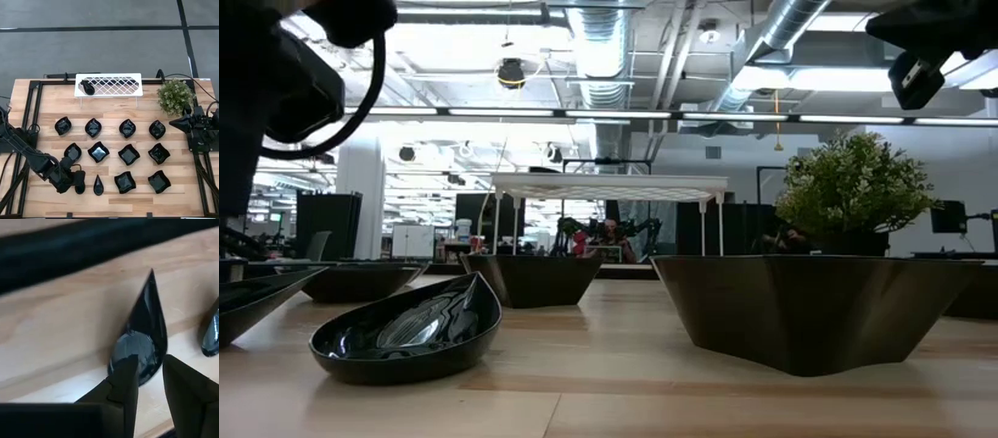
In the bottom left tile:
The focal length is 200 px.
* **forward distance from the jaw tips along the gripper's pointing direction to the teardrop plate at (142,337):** 0.032 m
